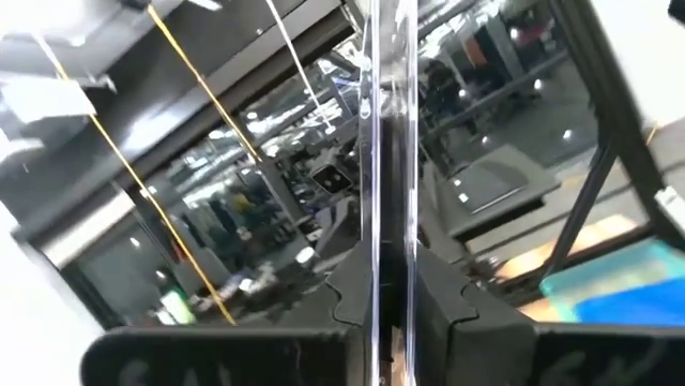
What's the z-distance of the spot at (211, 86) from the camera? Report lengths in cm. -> 345.2
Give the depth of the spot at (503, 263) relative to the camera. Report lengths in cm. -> 84.6
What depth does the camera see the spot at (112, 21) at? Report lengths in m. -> 3.078
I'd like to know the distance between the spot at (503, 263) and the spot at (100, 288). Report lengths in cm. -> 480.1
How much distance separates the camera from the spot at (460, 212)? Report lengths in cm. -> 108.7
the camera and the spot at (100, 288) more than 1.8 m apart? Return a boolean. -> true
